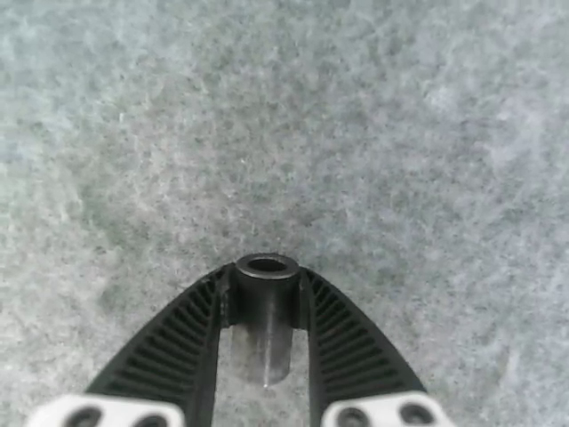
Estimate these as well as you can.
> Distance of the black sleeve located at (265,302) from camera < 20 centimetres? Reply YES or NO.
YES
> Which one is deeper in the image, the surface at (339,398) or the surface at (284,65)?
The surface at (284,65)
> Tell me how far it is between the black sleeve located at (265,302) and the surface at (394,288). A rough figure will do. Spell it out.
Four centimetres
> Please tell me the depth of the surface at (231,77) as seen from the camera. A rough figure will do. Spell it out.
Twelve centimetres
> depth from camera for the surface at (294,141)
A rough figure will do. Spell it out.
Twelve centimetres
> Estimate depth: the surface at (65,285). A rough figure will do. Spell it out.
Fourteen centimetres
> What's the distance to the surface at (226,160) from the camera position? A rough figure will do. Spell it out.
Thirteen centimetres
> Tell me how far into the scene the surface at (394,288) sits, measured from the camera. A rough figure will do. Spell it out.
Thirteen centimetres
